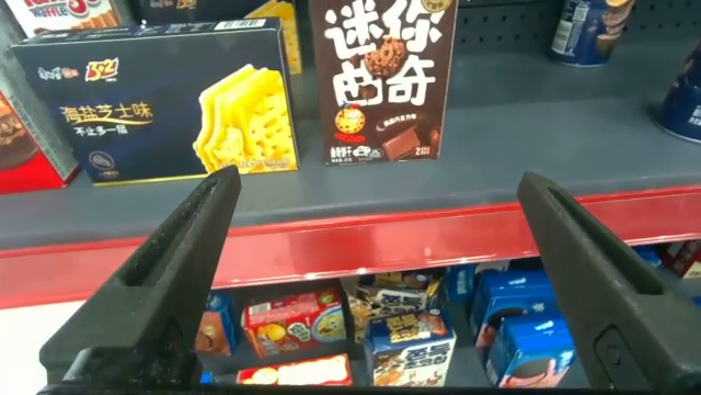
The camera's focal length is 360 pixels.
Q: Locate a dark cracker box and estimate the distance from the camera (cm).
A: (164,104), 23.7 cm
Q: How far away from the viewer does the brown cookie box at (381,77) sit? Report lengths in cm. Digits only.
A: 23.9
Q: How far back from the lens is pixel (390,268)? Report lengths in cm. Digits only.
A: 24.6
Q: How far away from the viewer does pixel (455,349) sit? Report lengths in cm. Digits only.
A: 59.0
